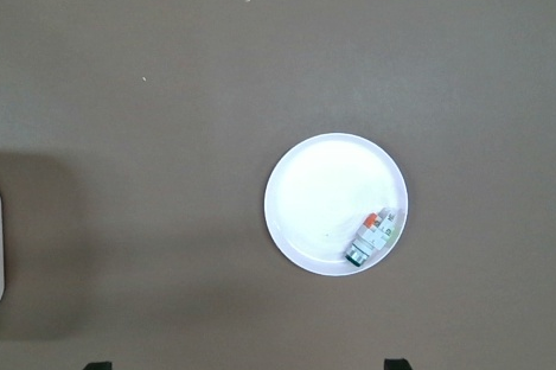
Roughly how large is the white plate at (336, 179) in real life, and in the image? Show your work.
Physical size: about 18.5 cm
Opposite edges: (286, 255), (386, 154)
Apparent size = sqrt((386 - 286)^2 + (255 - 154)^2) = 142 px
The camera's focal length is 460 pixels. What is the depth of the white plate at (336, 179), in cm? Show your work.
Distance = focal length * physical size / apparent size = 460 * 18.5 / 142 = 59.9 cm
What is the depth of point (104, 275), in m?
0.618
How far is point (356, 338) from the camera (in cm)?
62.2
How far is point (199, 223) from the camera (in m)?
0.611
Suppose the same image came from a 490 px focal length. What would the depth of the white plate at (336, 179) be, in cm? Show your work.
Distance = focal length * physical size / apparent size = 490 * 18.5 / 142 = 63.8 cm
